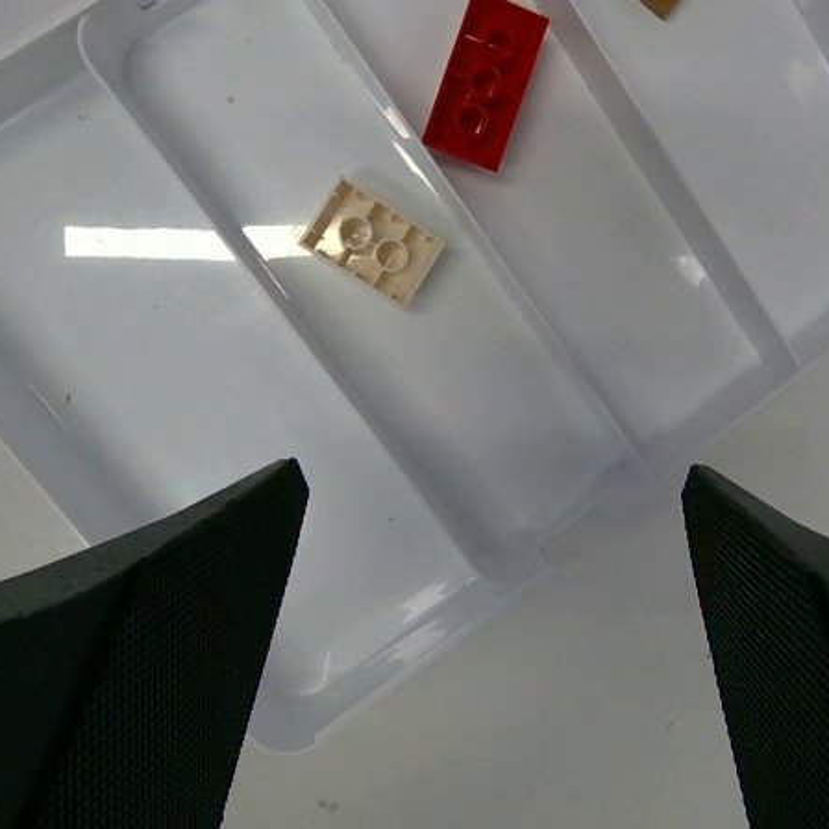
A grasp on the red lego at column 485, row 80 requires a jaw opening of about three centimetres.
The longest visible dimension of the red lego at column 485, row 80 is six centimetres.
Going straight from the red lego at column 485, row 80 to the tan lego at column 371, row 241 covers eight centimetres.
